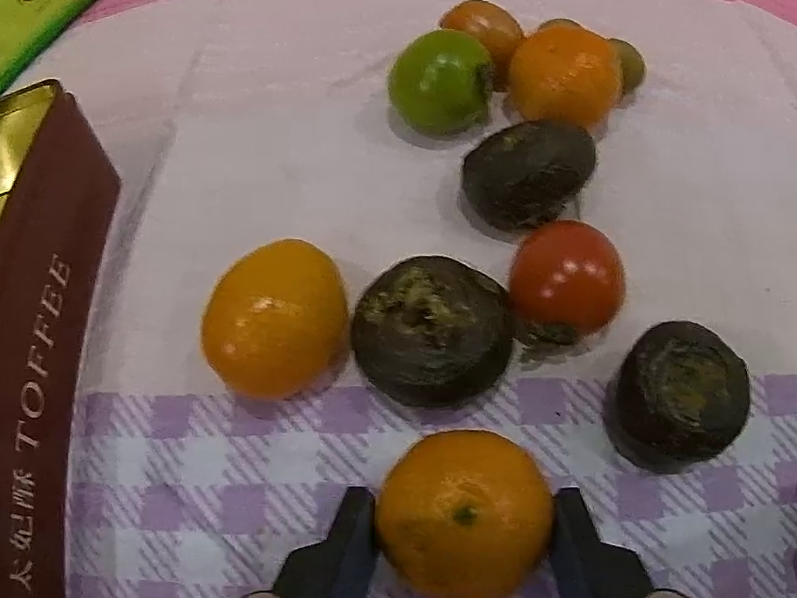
Camera-to-maroon wall marked TOFFEE range? In centimeters, please. Don't use digits. -> eleven centimetres
The red tomato — how wide is it in reality? In centimeters, please. Don't use digits. -> three centimetres
Order the orange and the green fruit by distance to the camera: which is closest? -> the orange
